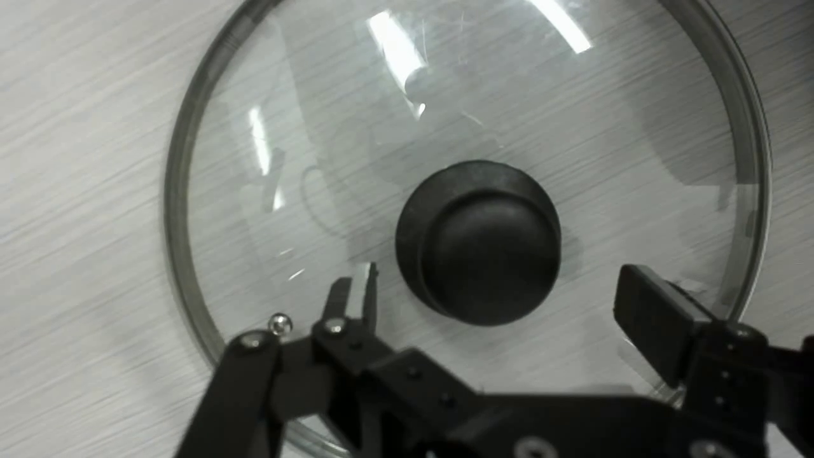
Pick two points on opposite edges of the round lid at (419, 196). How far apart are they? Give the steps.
True span ≈ 26.0 cm
Endpoints: (165, 196), (769, 196)
Apparent span = 769 - 165 = 604 px
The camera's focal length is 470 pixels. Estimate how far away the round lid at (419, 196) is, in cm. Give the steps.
Depth = focal length * true span / apparent span = 470 * 26.0 / 604 = 20.2 cm
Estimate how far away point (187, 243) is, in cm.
21.1
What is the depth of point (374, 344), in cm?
11.0
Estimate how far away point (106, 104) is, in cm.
19.8
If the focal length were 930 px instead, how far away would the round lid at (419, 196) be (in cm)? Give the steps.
Depth = focal length * true span / apparent span = 930 * 26.0 / 604 = 40.0 cm
